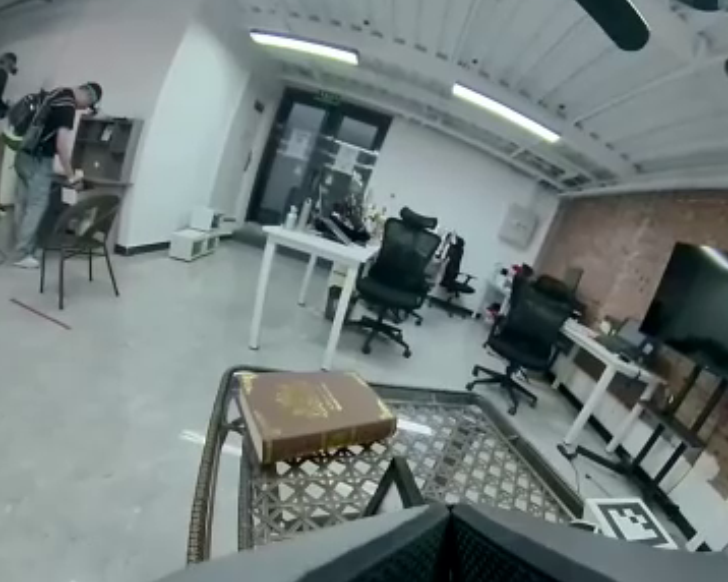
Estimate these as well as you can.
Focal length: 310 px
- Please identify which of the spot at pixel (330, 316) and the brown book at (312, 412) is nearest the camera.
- Closer: the brown book at (312, 412)
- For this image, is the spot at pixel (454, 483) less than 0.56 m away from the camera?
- Yes.
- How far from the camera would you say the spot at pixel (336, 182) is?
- Roughly 5.09 m.
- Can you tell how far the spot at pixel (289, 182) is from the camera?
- It's 5.17 m away.
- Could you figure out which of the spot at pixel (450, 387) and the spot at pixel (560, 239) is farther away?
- The spot at pixel (560, 239) is the farther one.
